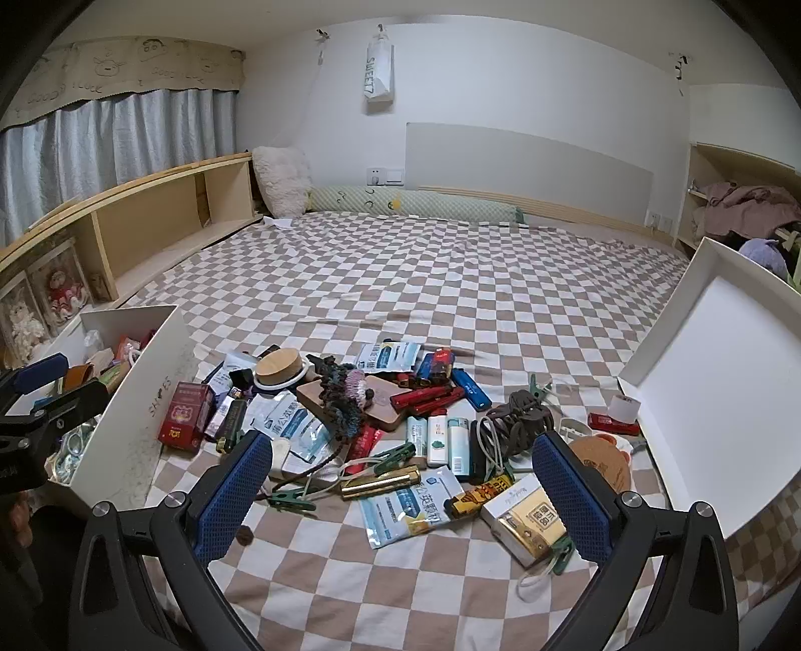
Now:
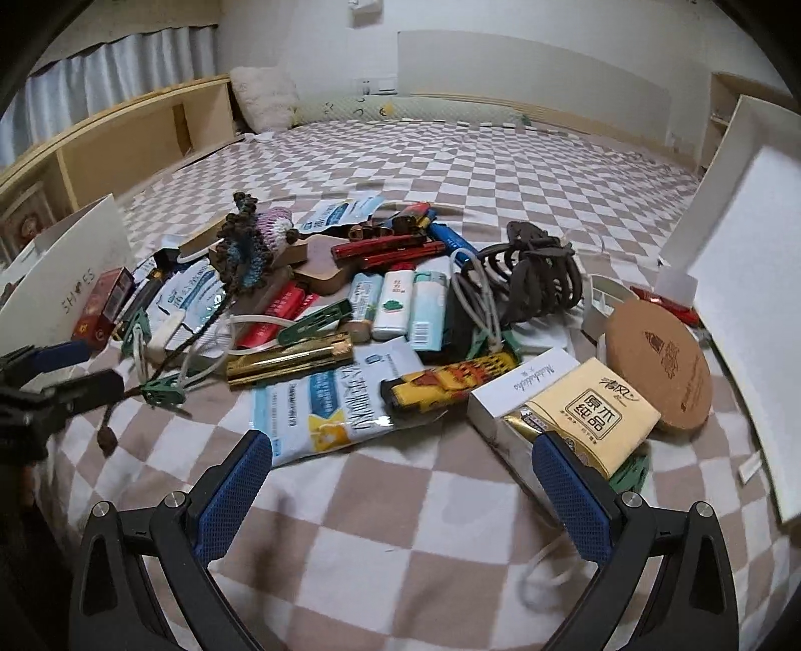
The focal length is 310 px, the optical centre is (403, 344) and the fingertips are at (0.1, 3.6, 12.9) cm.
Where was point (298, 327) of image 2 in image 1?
[386, 462]
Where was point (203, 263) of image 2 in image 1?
[290, 398]
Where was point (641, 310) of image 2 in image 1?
[587, 444]
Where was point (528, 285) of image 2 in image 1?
[520, 435]
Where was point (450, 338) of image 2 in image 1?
[475, 469]
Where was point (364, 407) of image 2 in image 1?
[434, 510]
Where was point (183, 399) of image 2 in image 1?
[314, 508]
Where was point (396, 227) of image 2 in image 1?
[432, 379]
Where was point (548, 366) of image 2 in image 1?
[523, 487]
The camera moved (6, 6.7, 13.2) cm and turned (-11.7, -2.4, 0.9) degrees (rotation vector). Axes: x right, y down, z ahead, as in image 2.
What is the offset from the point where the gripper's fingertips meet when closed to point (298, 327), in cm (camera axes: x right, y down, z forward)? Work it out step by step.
Same point in image 1: (386, 462)
Lens distortion: small
Corrected for the turn = (386, 462) rotated by (11.7, 2.4, -0.9) degrees = (401, 394)
Parallax in x = 401 - 298 = 103 px
Pixels from centre = 401 - 403 = -2 px
Depth = (focal length · move right - pixels from centre · move ahead) / parallax = (310 · 6 - (-2) · 13.2) / 103 = (1860 - (-26.4)) / 103 = 1886.4 / 103 = 18.3 cm
Right of the camera ≈ -6.5 cm
Down from the camera ≈ -1.1 cm
Offset = (right, down, depth) - fingertips = (-6.5, -1.1, 18.3) - (0.1, 3.6, 12.9) = (-6.6, -4.7, 5.4) cm
Is that point where the fingertips would close? no
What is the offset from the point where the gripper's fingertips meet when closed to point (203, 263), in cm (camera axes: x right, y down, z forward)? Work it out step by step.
Same point in image 1: (290, 398)
Lens distortion: too large to triangulate
Estimated depth ≈ 22.9 cm
Right of the camera ≈ -17.9 cm
Down from the camera ≈ -7.3 cm
Offset = (right, down, depth) - fingertips = (-17.9, -7.3, 22.9) - (0.1, 3.6, 12.9) = (-18.0, -10.9, 10.0) cm
Is that point where the fingertips would close? no
